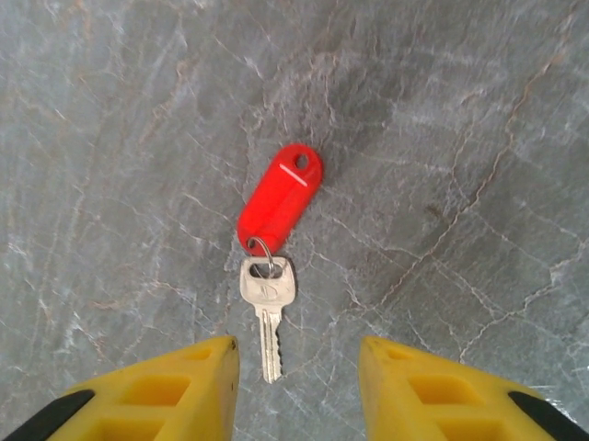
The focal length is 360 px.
Input: Estimate the distance between the camera and the point at (84, 280). [cm] Just the number.
Output: 19.8
Input: Estimate the distance between the camera and the point at (501, 272). [cm] Just the number.
Output: 11.2
Input: Estimate the distance between the camera and the point at (490, 254). [cm] Just the number.
Output: 11.3
Input: Estimate the distance between the camera and the point at (352, 30). [cm] Just the number.
Output: 12.8
Input: Estimate the distance between the camera and the point at (421, 232). [cm] Just the number.
Output: 12.2
Input: Estimate the distance between the camera and the point at (22, 111). [cm] Just the number.
Output: 21.4
Input: Camera-to-point at (526, 28) range, in cm? Just the number.
Output: 10.6
Input: how far the point at (84, 280) from the point at (421, 232)
[cm] Just the number.
Output: 18.0
